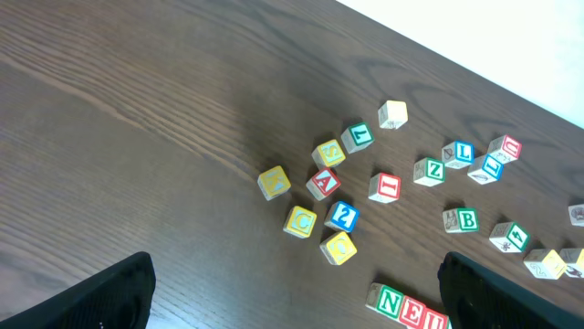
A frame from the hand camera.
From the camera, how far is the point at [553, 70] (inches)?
18.3in.
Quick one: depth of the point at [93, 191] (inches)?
13.7in.
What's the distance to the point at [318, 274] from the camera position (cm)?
37.0cm.
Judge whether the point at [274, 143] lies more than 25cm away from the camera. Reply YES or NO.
YES.
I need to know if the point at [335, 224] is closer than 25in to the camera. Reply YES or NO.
YES.
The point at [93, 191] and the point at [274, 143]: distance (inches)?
8.9in.
